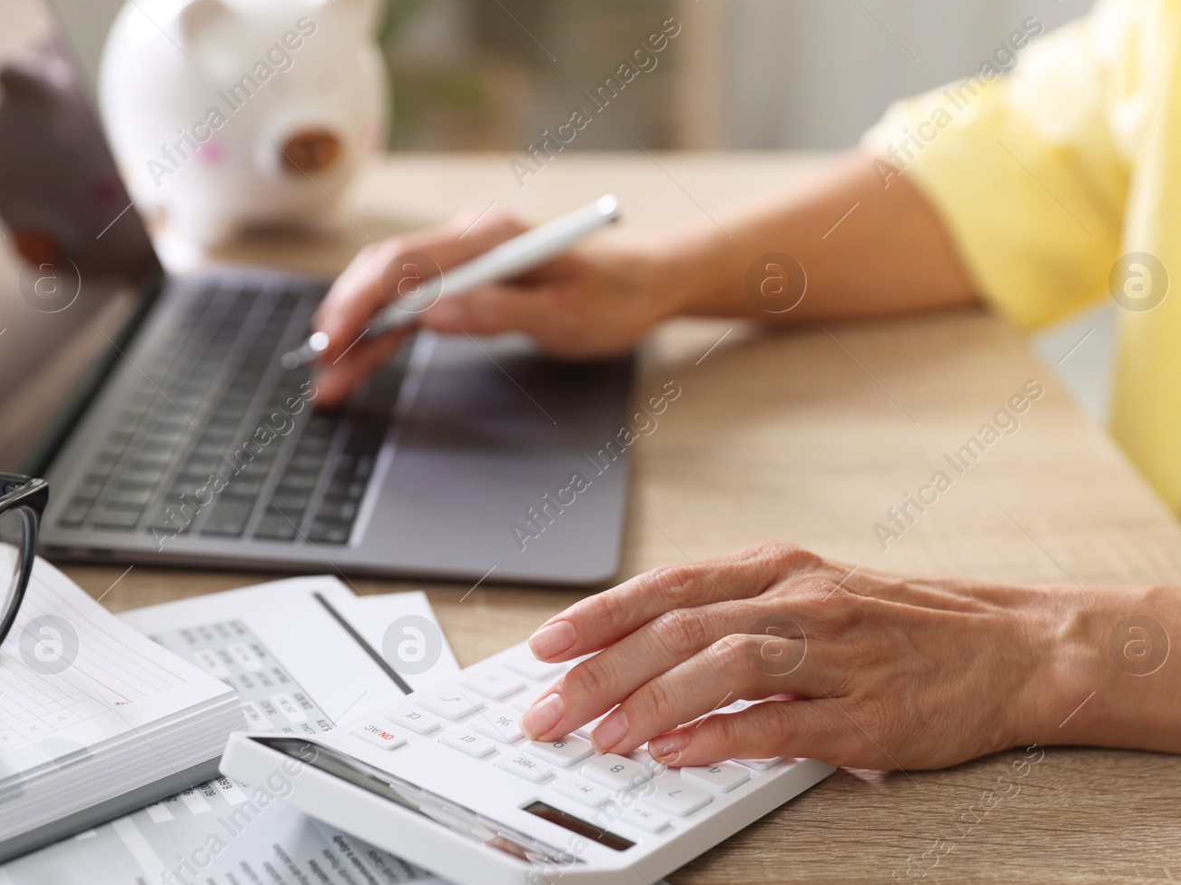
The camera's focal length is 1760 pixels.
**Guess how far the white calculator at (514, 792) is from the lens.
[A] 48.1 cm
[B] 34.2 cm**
A

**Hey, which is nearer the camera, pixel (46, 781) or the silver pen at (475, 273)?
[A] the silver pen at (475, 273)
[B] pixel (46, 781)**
B

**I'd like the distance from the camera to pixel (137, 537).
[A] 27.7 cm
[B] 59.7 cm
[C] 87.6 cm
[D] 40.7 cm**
B

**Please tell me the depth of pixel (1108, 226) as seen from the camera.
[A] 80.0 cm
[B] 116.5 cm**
A

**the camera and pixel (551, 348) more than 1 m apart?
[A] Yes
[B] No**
B

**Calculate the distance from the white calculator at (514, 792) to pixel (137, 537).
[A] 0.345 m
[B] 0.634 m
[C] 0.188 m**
C

